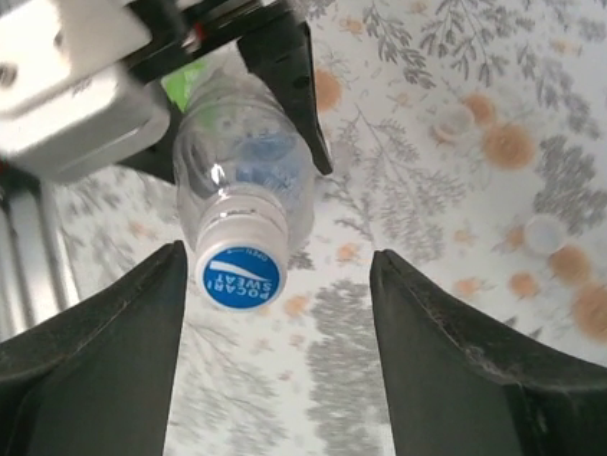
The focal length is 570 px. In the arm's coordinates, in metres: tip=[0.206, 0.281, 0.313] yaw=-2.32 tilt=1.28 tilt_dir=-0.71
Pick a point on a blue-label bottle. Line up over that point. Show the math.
Blue-label bottle: pixel (246, 169)
Spot straight below the gripper: (293, 290)
Offset right in the picture ≈ -0.018 m
Offset up in the picture ≈ 0.046 m
Picture right, in the arm's axes = (cos(yaw), sin(yaw)) = (cos(-2.32), sin(-2.32)) = (-0.681, -0.732)
Picture up, in the arm's axes = (-sin(yaw), cos(yaw)) = (0.732, -0.681)
Move = offset right · picture right + offset up · picture up = -0.018 · (-0.681, -0.732) + 0.046 · (0.732, -0.681) = (0.046, -0.018) m
New position = tip + move = (0.206, 0.281) + (0.046, -0.018) = (0.252, 0.263) m
Length of the move = √(0.046² + (-0.018)²) = 0.049 m
Lined up already (within 0.02 m)? 0.049 ≥ 0.02, so no
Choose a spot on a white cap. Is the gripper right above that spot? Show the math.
White cap: pixel (240, 274)
Spot straight below the gripper: (293, 290)
Offset right in the picture ≈ -0.016 m
Offset up in the picture ≈ 0.004 m
Picture right, in the arm's axes = (cos(yaw), sin(yaw)) = (cos(-2.32), sin(-2.32)) = (-0.681, -0.732)
Picture up, in the arm's axes = (-sin(yaw), cos(yaw)) = (0.732, -0.681)
Move = offset right · picture right + offset up · picture up = -0.016 · (-0.681, -0.732) + 0.004 · (0.732, -0.681) = (0.014, 0.009) m
New position = tip + move = (0.206, 0.281) + (0.014, 0.009) = (0.220, 0.290) m
Length of the move = √(0.014² + 0.009²) = 0.017 m
Lined up (within 0.02 m)? 0.017 < 0.02, so yes
